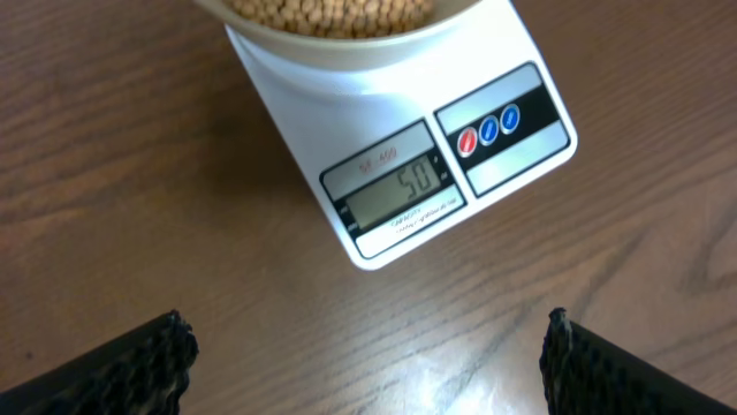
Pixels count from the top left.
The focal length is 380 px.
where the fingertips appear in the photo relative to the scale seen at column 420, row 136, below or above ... below
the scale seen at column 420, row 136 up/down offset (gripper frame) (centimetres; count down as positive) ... -1.5
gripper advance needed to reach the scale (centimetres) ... 13.9
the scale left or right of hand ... right
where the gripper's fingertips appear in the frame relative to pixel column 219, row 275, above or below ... below
